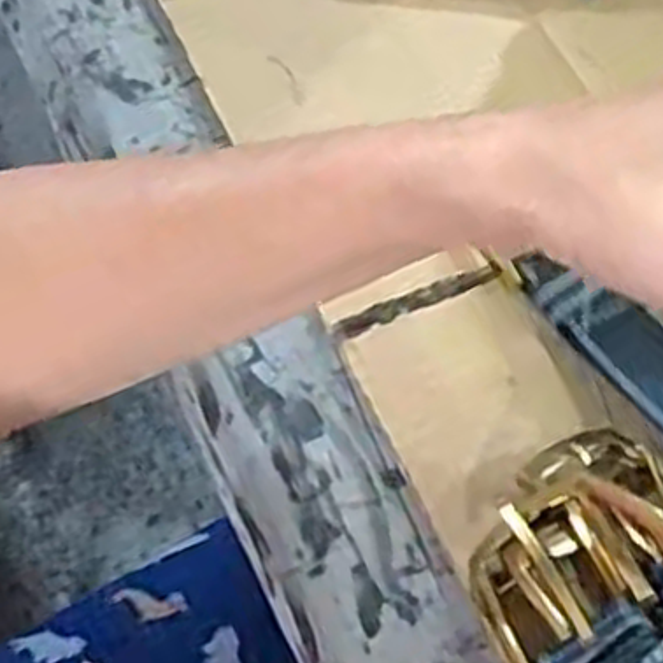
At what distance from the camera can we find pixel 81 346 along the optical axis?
336 millimetres

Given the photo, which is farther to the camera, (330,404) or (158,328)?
(330,404)

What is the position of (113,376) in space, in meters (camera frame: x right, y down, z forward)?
(-0.063, 0.012, 0.349)

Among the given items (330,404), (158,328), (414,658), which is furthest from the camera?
(330,404)

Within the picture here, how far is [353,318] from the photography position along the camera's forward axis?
17.10 inches

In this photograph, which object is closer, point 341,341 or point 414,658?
point 414,658

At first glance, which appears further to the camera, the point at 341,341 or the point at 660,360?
the point at 341,341

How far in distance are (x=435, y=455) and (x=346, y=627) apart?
0.064m

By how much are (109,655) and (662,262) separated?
33.2 cm

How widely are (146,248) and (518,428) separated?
6.33 inches

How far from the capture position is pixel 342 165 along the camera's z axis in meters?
0.297

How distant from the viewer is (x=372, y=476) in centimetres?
41.4

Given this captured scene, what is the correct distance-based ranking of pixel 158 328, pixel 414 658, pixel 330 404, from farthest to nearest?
1. pixel 330 404
2. pixel 414 658
3. pixel 158 328

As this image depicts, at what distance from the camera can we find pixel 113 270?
0.327m

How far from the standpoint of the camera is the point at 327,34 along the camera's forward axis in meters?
0.503

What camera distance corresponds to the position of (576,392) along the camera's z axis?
421 mm

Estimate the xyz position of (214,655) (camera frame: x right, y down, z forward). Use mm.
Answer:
(-48, 134, 512)

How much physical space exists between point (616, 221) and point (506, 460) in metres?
0.159

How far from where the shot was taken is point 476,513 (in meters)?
0.396

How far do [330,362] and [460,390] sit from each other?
0.049 m

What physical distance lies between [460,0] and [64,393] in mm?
263

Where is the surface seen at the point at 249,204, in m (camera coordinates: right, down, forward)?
(-0.022, -0.034, 0.310)

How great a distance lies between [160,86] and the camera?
498 millimetres
